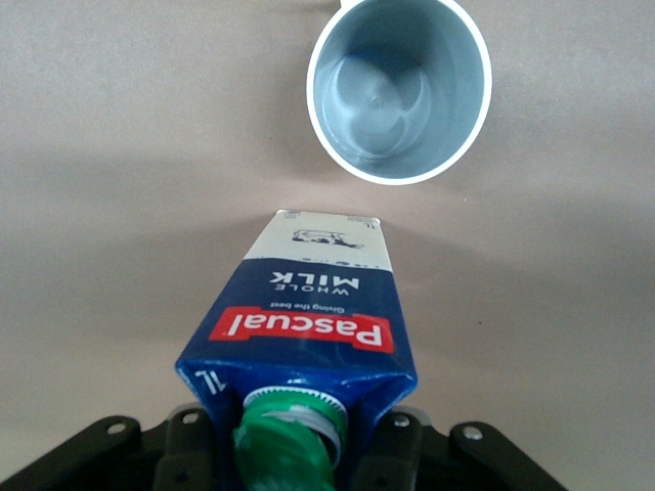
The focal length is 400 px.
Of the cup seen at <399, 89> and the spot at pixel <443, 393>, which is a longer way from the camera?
The spot at pixel <443, 393>.

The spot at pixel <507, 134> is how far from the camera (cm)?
About 26.9 cm.

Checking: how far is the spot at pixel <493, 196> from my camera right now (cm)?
About 28.1 cm.

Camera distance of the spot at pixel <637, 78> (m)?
About 0.257 m.

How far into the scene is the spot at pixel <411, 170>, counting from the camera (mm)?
About 198 mm.

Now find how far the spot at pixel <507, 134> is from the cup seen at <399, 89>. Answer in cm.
About 8.0 cm.

